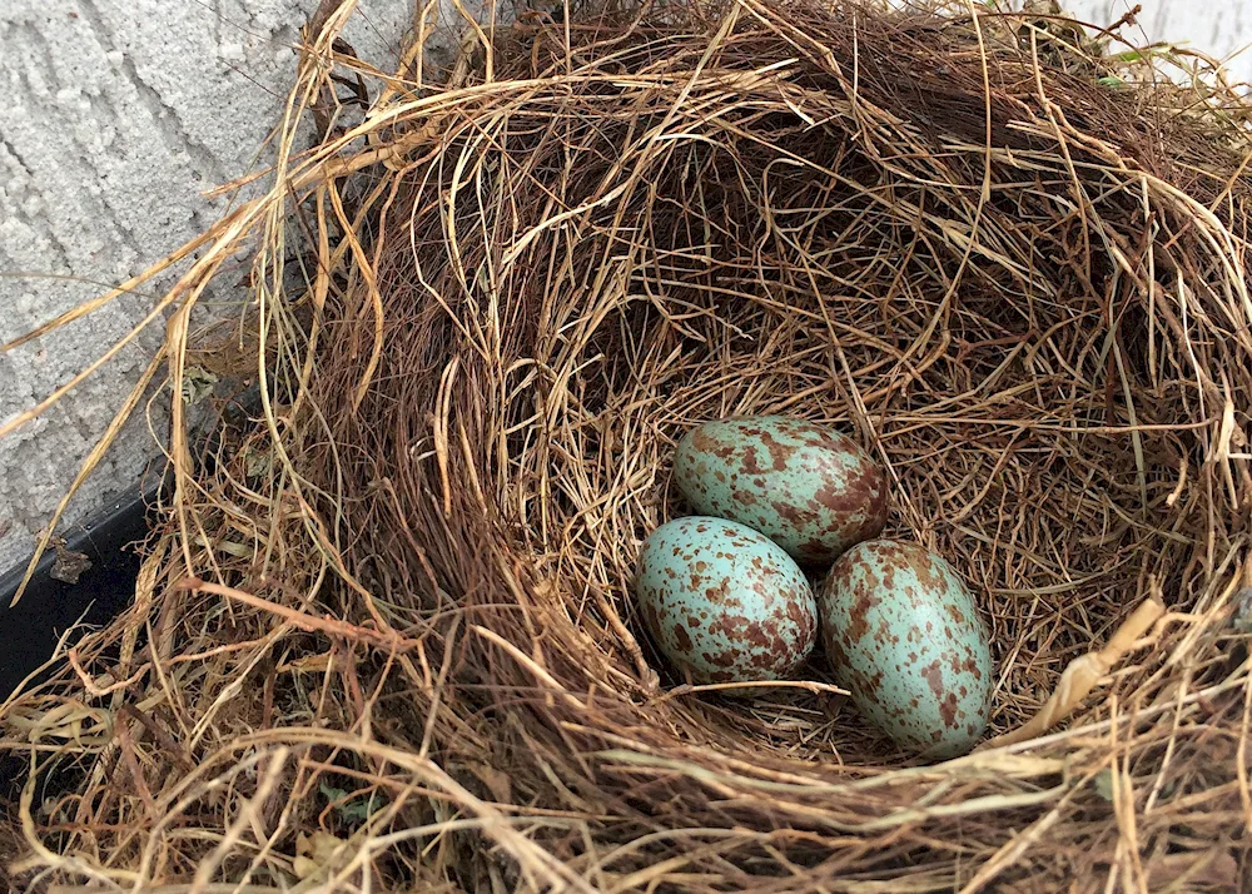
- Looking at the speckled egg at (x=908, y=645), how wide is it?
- About 1.9 centimetres.
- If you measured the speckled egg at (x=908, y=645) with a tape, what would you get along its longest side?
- About 2.8 centimetres.
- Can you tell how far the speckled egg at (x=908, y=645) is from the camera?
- About 15.5 centimetres.
